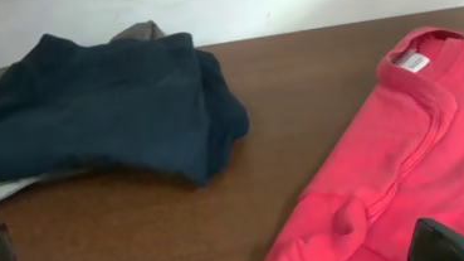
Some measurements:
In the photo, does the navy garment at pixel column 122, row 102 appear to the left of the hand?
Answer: Yes
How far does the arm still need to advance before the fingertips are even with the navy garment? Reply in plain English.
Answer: 29.0 centimetres from the fingertips.
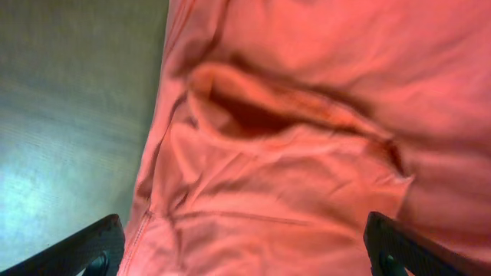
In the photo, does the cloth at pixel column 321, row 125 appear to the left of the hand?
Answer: No
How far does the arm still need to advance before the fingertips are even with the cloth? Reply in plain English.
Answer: 10.3 centimetres from the fingertips.
